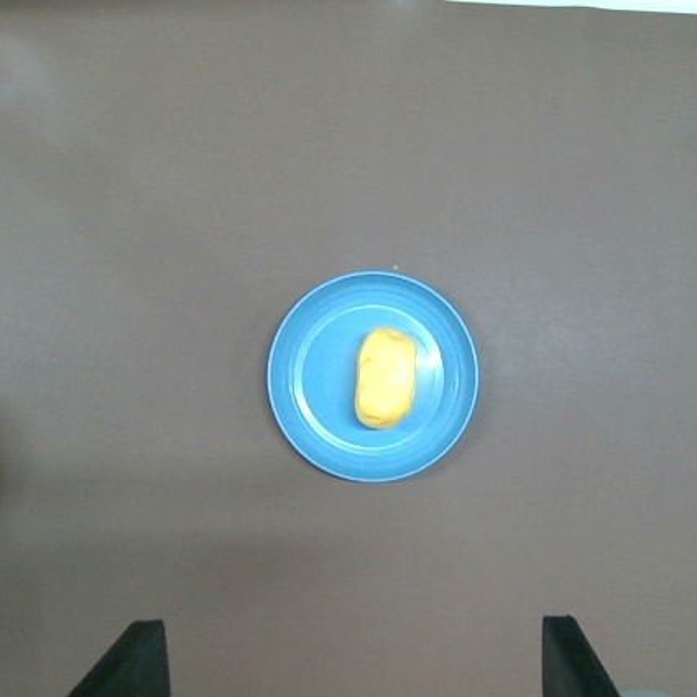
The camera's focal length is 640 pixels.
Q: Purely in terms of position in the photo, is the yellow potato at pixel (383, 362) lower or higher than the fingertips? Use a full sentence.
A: In the photo, the yellow potato at pixel (383, 362) appears higher than the fingertips.
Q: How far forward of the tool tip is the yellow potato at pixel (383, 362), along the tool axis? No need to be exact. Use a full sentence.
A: The approach depth from the fingertips to the yellow potato at pixel (383, 362) is about 16 inches.
